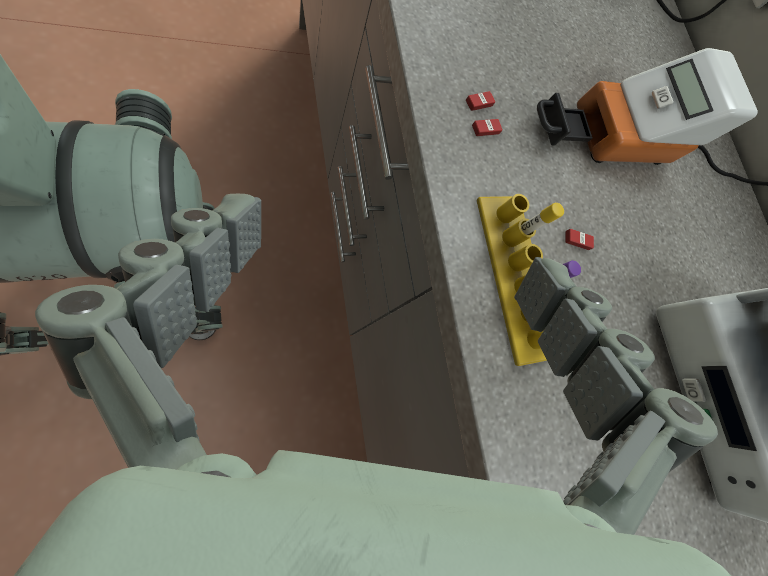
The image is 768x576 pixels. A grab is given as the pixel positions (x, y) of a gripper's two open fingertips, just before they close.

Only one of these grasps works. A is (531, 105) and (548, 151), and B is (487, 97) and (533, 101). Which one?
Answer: A

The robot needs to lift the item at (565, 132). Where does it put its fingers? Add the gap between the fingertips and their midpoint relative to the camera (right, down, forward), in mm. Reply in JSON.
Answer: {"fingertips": [[530, 99], [548, 156]], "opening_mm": 88, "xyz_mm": [210, -216, 461]}

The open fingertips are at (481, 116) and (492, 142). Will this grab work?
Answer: Yes

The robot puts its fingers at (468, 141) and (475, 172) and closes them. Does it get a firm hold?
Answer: No

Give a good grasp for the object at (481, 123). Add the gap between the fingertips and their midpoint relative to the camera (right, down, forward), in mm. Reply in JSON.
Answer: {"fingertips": [[480, 116], [491, 143]], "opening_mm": 39, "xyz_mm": [132, -205, 443]}

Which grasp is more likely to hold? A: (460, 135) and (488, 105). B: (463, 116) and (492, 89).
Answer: B

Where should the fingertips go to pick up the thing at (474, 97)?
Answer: [[472, 90], [486, 115]]

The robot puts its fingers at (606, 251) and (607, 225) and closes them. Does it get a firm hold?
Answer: No

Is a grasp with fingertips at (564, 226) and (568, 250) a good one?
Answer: Yes

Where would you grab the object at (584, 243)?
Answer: [[577, 227], [577, 254]]

